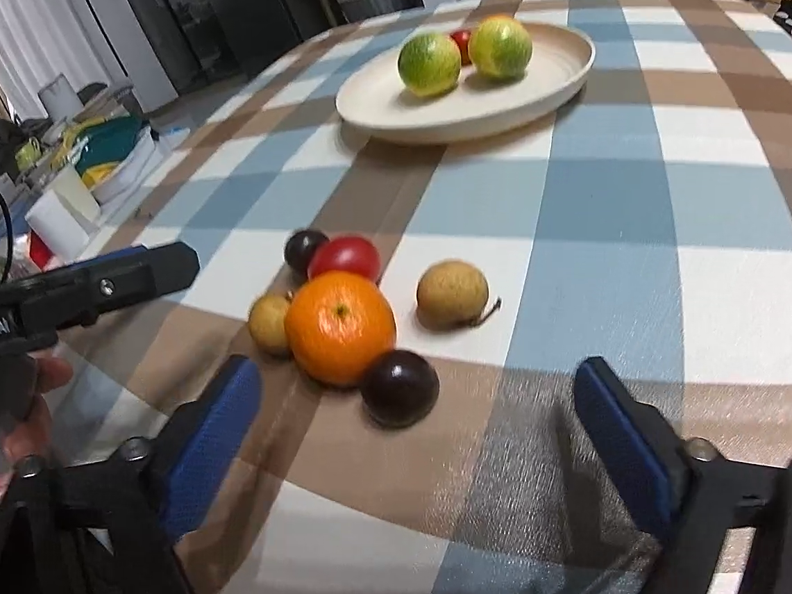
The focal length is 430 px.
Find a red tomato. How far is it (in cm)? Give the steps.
Pixel: (344, 254)
Edge pixels: (314, 256), (380, 260)
Apparent size = sqrt((380 - 314)**2 + (260 - 256)**2) = 66 px
Actual size ~ 2.8 cm
Depth = focal length * actual size / apparent size = 430 * 2.8 / 66 = 18.2 cm
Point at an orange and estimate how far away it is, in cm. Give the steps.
Pixel: (340, 324)
Edge pixels: (299, 365), (377, 288)
Apparent size = sqrt((377 - 299)**2 + (365 - 288)**2) = 110 px
Actual size ~ 4.0 cm
Depth = focal length * actual size / apparent size = 430 * 4.0 / 110 = 15.6 cm
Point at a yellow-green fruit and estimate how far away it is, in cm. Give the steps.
Pixel: (452, 292)
Edge pixels: (416, 297), (488, 288)
Apparent size = sqrt((488 - 416)**2 + (297 - 288)**2) = 73 px
Actual size ~ 2.7 cm
Depth = focal length * actual size / apparent size = 430 * 2.7 / 73 = 15.9 cm
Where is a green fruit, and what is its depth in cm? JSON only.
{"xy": [429, 63], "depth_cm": 28.5}
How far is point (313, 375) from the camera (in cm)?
14.7
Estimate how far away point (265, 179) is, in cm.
31.0
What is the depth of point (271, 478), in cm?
13.7
